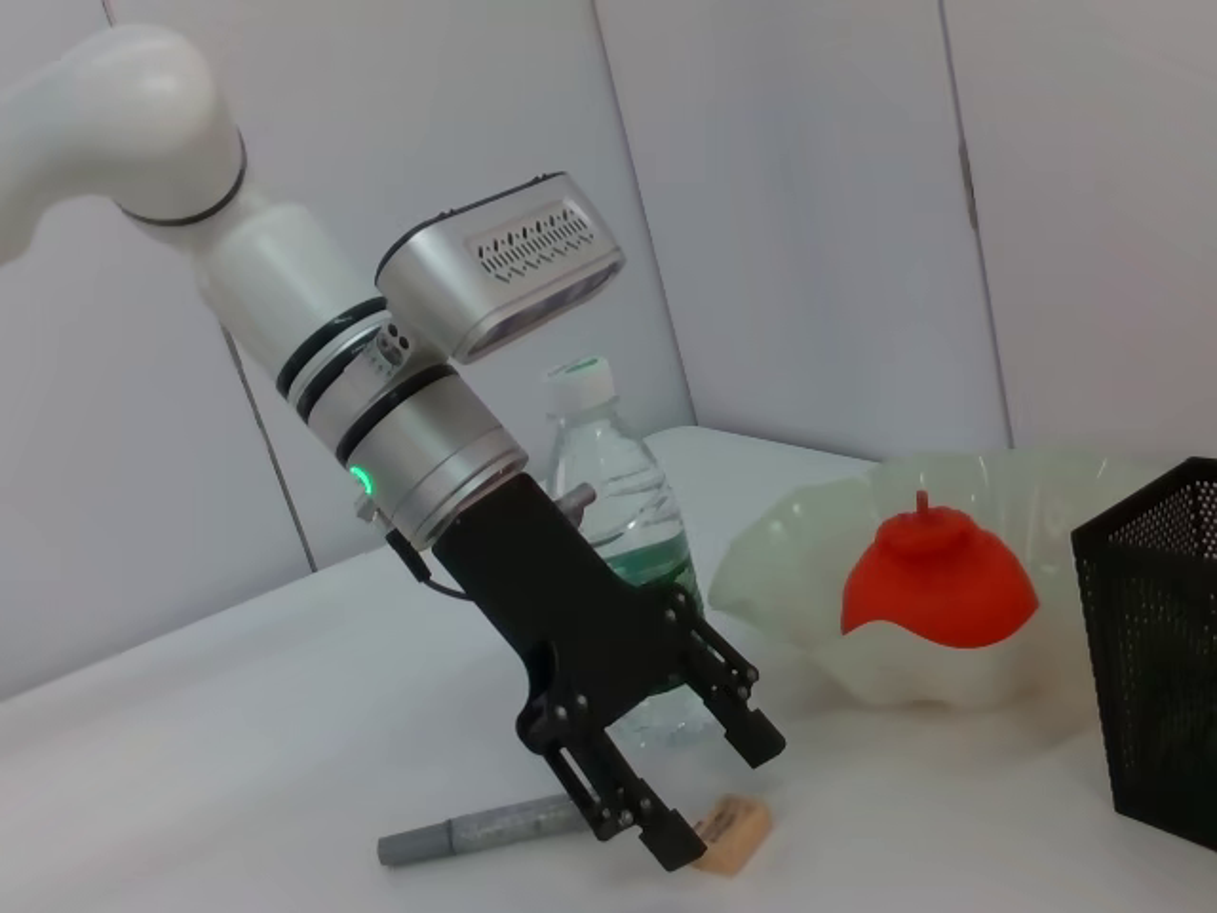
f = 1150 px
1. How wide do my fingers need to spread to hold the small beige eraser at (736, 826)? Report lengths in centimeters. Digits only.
2.2
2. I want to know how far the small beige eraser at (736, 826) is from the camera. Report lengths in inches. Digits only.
17.4
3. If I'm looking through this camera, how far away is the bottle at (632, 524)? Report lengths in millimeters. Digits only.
503
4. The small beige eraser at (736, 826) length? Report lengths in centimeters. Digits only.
3.5
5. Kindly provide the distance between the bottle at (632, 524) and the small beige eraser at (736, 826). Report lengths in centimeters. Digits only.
13.3
